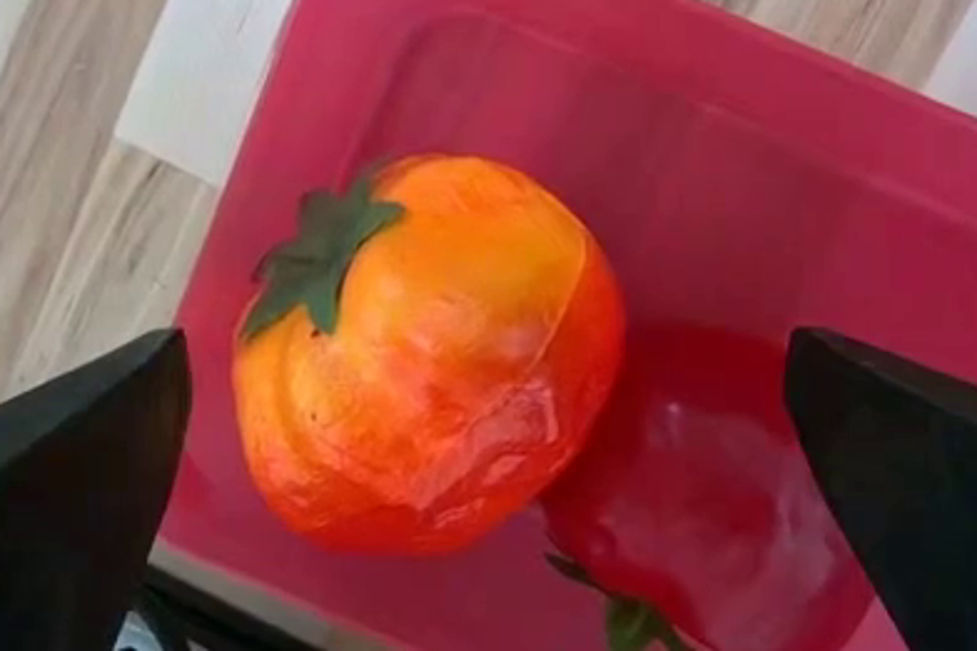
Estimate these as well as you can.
In reality, the orange tomato at (432,360) is 0.063 metres wide.
Along the camera's viewing axis, the red basket at (853,225) is 0.196 metres out.
The orange tomato at (432,360) is at a depth of 0.125 metres.
